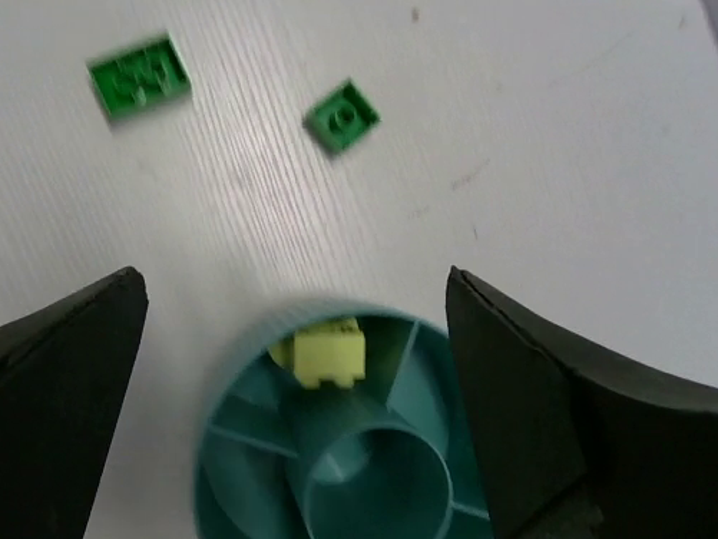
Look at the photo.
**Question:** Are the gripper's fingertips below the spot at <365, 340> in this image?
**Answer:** No

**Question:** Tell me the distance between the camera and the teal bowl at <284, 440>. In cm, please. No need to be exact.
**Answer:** Roughly 23 cm

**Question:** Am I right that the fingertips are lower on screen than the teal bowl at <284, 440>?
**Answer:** No

